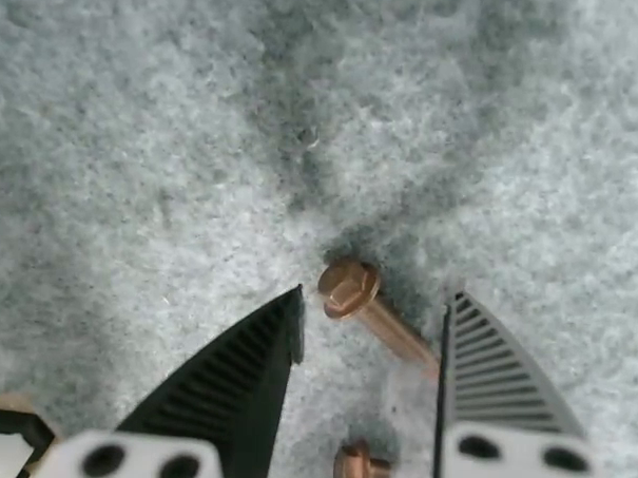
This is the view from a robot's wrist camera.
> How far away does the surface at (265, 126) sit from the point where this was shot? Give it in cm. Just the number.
12.9
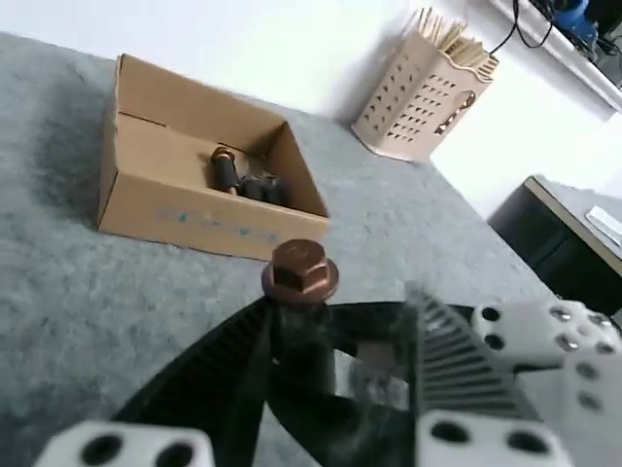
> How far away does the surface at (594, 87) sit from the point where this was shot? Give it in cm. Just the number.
91.3
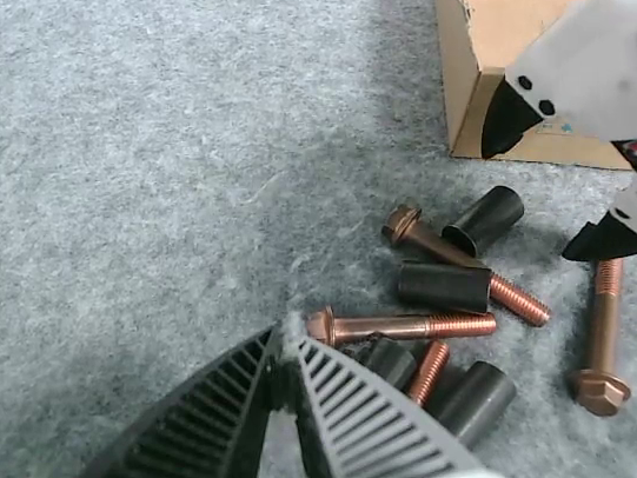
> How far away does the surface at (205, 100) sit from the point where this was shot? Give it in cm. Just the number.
28.0
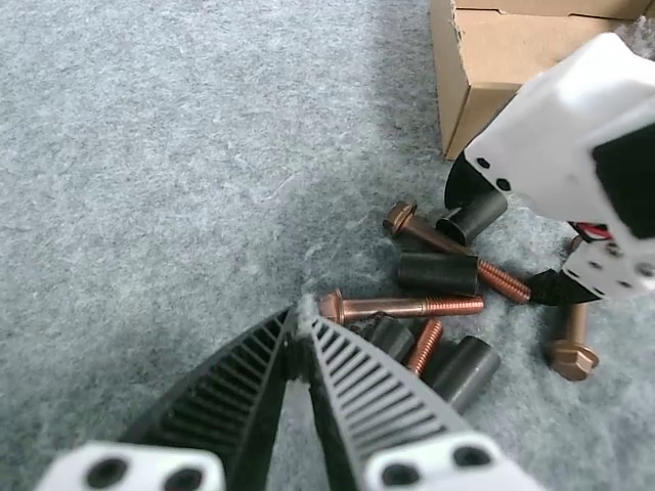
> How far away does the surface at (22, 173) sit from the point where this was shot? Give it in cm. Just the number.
24.8
